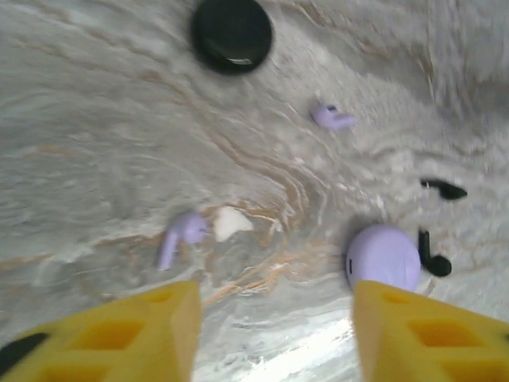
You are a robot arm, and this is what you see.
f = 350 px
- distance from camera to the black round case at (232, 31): 192 mm.
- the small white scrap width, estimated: 19 mm.
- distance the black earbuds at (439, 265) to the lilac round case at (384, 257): 56 mm.
